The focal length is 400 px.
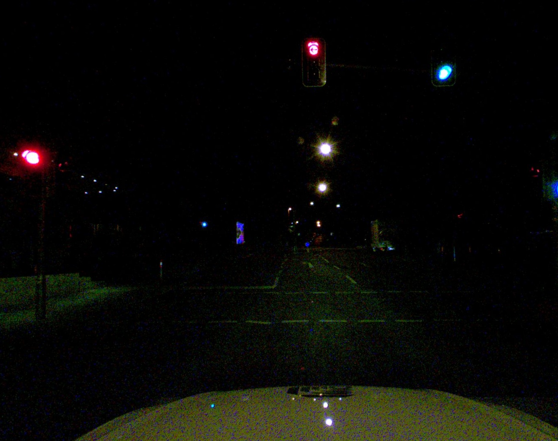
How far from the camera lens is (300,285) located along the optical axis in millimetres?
12968

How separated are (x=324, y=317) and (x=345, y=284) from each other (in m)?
5.74

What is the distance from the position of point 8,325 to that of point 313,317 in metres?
5.34

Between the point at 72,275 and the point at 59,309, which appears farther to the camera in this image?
the point at 72,275

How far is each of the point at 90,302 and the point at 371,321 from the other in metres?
6.67

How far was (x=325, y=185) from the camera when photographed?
4888cm

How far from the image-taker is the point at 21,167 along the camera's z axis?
9.56 meters

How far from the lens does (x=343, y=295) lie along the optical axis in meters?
10.5

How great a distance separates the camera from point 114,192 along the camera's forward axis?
12788 mm

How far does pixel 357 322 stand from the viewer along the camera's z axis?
7.07 metres

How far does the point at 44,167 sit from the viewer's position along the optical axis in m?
8.12

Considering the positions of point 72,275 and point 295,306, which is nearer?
point 295,306

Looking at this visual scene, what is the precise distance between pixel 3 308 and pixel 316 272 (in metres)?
11.4

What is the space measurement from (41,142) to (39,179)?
2.47 meters

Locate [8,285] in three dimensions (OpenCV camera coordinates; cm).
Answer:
(-579, 141, 915)

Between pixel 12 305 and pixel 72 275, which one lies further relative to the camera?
pixel 72 275

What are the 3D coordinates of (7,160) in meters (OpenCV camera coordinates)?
(-5.59, -1.22, 8.90)

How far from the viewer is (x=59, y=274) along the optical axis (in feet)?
35.7

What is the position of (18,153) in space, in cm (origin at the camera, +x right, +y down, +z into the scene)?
(-492, -124, 815)

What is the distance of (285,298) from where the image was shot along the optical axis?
33.5 feet

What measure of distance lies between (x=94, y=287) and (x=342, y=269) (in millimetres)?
11031
